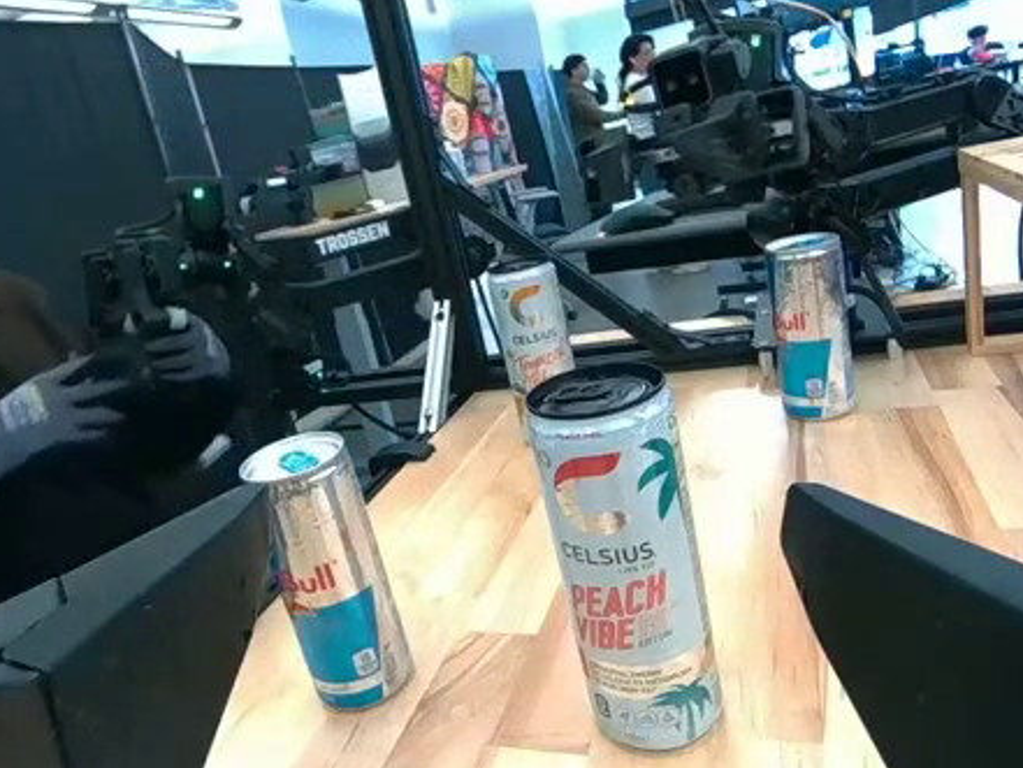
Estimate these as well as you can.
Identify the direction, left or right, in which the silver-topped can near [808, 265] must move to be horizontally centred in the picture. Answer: left
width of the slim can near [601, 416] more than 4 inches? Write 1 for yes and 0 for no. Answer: 0
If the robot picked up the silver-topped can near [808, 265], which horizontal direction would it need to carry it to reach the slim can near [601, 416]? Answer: left
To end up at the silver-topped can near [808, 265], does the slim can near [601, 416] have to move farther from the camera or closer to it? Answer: farther
